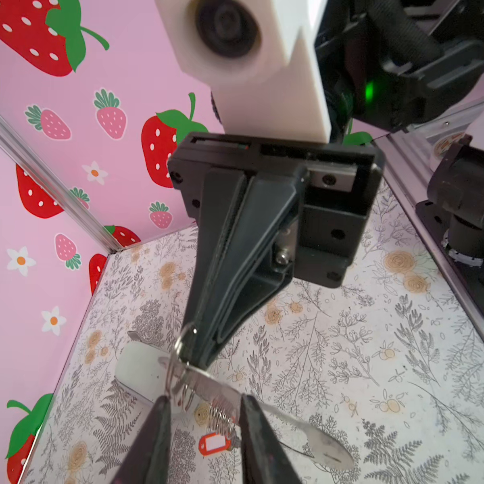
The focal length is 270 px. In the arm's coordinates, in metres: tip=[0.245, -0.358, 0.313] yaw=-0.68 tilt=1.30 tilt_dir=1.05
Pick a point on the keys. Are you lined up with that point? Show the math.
Keys: at (211, 444)
Where the gripper would land, going straight down: below the picture
Gap right in the picture ≈ -0.158 m
Gap up in the picture ≈ 0.064 m
Picture right, in the arm's axes = (cos(yaw), sin(yaw)) = (cos(-0.68), sin(-0.68)) = (0.778, -0.629)
Picture up, in the arm's axes = (-sin(yaw), cos(yaw)) = (0.629, 0.778)
Move = gap right × picture right + gap up × picture up = -0.158 × (0.778, -0.629) + 0.064 × (0.629, 0.778) = (-0.083, 0.149) m
New position = tip + move = (0.245, -0.358) + (-0.083, 0.149) = (0.162, -0.209) m
Distance to move = √((-0.083)² + 0.149²) = 0.171 m
Lined up (within 0.02 m)? 0.171 ≥ 0.02, so no
